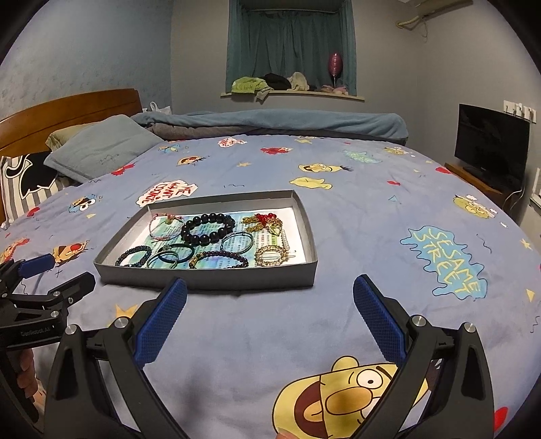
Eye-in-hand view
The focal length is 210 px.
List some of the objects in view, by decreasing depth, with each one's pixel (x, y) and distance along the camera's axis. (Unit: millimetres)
pink balloon: [335, 63], 1996 mm
blue blanket: [384, 126], 995 mm
black bead bracelet: [229, 223], 328 mm
black bead bracelet: [148, 250], 282 mm
gold bracelet: [283, 253], 265 mm
black bead bracelet: [192, 263], 256 mm
gray shallow box: [293, 276], 206 mm

